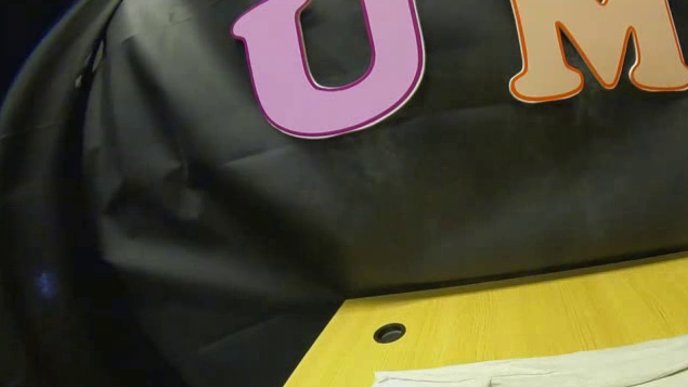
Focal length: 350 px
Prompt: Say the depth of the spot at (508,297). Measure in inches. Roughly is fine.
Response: Around 18 inches.

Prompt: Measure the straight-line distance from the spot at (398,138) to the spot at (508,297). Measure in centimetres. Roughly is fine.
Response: roughly 32 centimetres

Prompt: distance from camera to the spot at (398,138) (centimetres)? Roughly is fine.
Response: Somewhere near 47 centimetres.

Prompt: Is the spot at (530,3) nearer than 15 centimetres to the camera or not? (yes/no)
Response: no

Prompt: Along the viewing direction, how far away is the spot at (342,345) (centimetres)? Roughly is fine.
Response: Estimated at 49 centimetres.

